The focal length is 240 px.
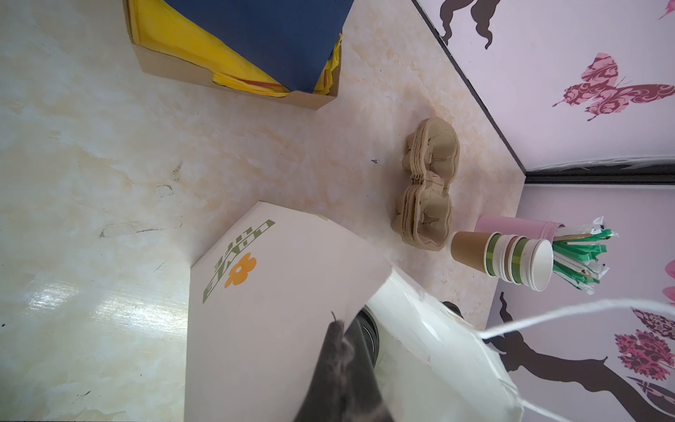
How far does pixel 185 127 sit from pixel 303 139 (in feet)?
0.475

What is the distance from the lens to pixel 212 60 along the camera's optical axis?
0.254m

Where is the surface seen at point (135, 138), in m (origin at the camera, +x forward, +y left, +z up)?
(0.246, 0.215, 0.061)

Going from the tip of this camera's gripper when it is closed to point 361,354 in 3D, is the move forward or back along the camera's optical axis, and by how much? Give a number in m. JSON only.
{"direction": "back", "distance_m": 0.021}

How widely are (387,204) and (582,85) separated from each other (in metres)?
0.508

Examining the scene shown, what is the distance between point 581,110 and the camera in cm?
56.3

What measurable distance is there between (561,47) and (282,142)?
575 mm

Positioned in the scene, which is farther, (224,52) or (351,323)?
(224,52)

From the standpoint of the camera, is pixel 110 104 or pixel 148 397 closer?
pixel 110 104

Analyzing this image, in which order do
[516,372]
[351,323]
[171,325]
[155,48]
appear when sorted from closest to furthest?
[351,323] < [155,48] < [171,325] < [516,372]

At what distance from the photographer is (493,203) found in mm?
658

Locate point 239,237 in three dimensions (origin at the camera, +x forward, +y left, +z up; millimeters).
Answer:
(236, 102, -34)

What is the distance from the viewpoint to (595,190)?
2.218ft

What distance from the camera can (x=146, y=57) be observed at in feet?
0.715

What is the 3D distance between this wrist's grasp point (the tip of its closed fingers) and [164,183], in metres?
0.266

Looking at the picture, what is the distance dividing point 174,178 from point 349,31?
1.062ft

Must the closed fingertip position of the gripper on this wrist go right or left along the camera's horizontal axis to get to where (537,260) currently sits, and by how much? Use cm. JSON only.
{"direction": "right", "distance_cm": 34.1}

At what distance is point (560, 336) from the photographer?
23.92 inches

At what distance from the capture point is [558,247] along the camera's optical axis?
0.479 metres

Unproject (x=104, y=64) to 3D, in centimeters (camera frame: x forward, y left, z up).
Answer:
(23.0, 23.2, 12.4)

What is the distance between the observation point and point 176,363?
0.277 m

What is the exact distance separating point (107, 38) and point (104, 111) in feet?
0.217

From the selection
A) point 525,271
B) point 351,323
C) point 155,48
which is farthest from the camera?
point 525,271

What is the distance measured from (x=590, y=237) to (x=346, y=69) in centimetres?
55.0

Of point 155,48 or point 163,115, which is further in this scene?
point 163,115

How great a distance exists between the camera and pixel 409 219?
1.275ft

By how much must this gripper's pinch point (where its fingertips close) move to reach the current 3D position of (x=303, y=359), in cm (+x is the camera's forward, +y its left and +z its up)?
(0.2, 1.5, -1.0)
